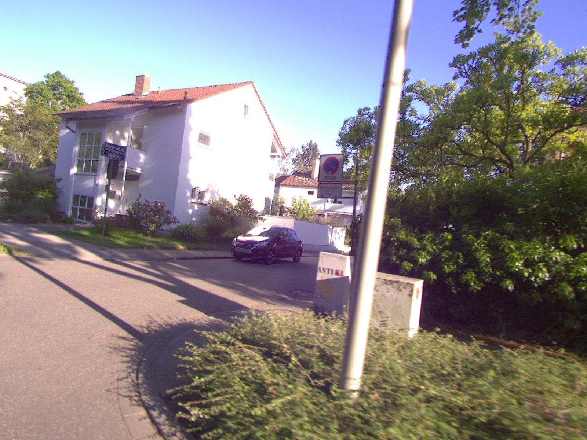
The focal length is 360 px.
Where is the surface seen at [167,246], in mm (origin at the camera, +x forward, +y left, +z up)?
(14136, 4940, -997)

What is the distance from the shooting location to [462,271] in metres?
6.07

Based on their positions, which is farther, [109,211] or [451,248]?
[109,211]

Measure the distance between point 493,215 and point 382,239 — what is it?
5500mm

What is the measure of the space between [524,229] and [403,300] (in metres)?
3.51

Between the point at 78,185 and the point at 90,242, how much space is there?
29.6 feet

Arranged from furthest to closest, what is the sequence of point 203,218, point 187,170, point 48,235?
1. point 203,218
2. point 187,170
3. point 48,235

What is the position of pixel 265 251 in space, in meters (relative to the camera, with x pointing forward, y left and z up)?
(13.76, 1.09, -1.17)

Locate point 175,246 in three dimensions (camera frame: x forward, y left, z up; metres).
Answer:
(14.29, 4.70, -1.04)

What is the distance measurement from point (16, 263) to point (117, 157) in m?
4.47

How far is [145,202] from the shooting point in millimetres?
18923

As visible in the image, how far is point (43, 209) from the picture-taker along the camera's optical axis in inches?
740

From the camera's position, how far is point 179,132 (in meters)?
18.1

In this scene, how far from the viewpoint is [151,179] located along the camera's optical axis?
1883 centimetres

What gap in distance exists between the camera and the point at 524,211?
6256 millimetres

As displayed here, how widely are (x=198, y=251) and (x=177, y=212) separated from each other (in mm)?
3633

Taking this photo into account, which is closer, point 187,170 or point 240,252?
point 240,252

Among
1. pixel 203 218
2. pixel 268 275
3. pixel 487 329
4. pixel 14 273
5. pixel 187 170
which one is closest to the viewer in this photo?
pixel 487 329

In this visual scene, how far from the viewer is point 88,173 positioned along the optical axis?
19.3 metres

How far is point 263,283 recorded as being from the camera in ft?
31.5

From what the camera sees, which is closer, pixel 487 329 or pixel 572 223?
pixel 572 223

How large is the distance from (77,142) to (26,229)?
752 cm

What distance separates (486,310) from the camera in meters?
6.12
